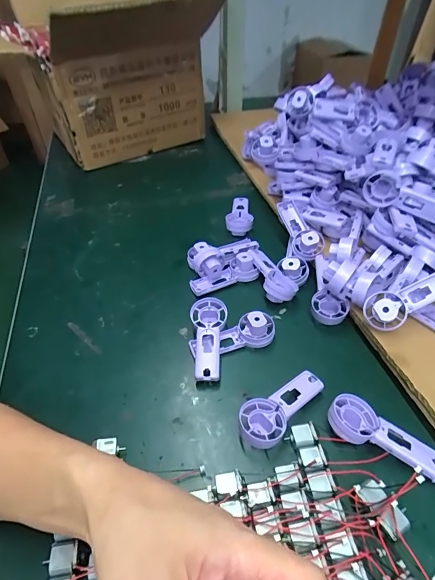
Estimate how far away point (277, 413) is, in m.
0.314
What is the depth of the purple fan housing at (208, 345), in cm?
38.2
